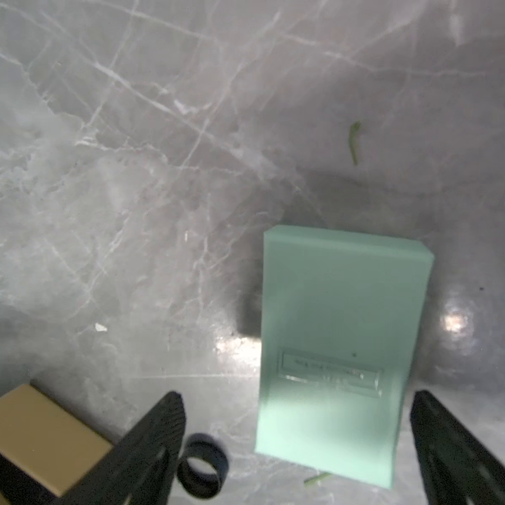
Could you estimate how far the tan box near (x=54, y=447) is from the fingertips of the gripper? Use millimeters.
About 121 mm straight-line.
